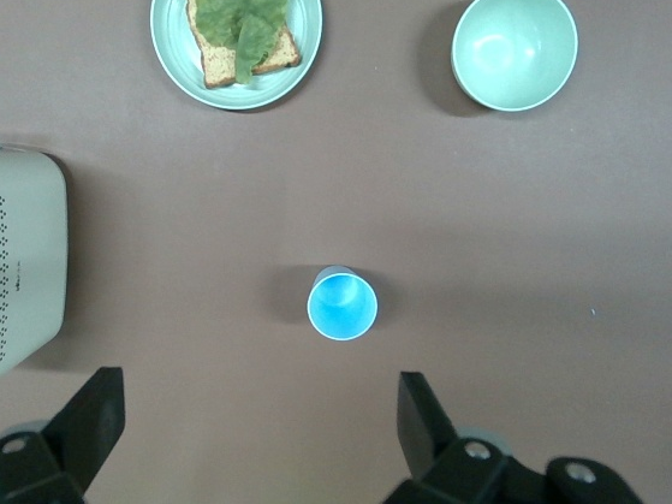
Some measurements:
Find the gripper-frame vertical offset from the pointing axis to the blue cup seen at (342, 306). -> Move the gripper 8.6 cm down.
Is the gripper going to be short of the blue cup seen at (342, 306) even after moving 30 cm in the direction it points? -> yes
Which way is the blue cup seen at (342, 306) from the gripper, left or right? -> My answer: right.
